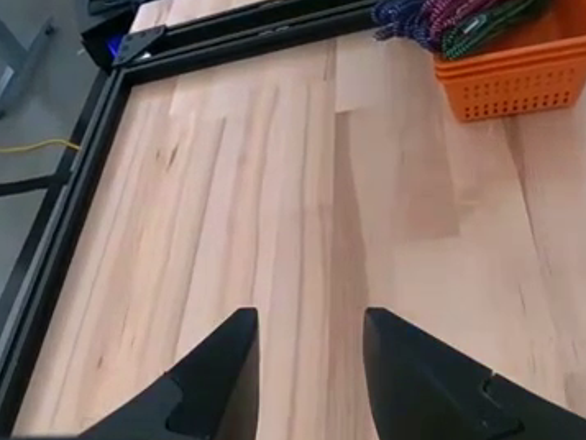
Say whether the spot at pixel (59, 79) is located less than 1.3 meters from the camera that shot this. Answer: no
How far does the camera sit from the spot at pixel (35, 184) in meters? Roughly is fine. Answer: 2.08 meters
So how far is the spot at pixel (542, 112) from the spot at pixel (30, 411) in meters? Roughly is fine. Answer: 0.46 meters
